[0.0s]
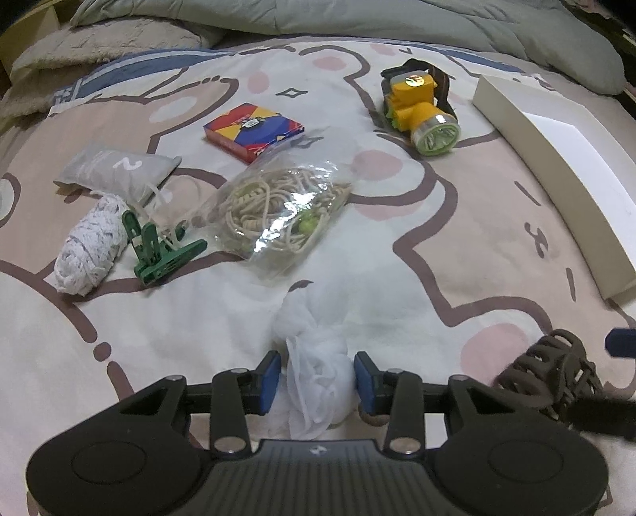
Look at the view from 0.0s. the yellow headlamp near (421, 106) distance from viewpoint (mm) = 227
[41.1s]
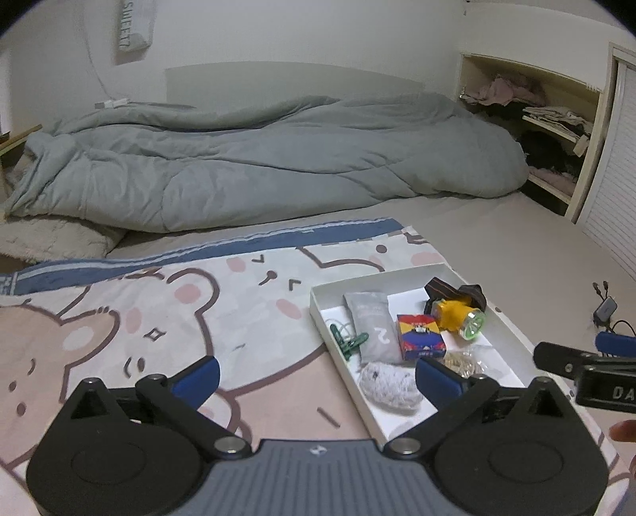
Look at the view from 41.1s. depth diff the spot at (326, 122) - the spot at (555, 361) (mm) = 776
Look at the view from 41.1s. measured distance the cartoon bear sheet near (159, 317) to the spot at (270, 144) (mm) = 533
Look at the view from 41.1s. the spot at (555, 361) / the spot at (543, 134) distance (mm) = 1623
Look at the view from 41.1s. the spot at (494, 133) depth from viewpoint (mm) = 965
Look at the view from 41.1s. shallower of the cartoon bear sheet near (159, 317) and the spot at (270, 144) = cartoon bear sheet near (159, 317)
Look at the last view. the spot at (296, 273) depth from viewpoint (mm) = 523
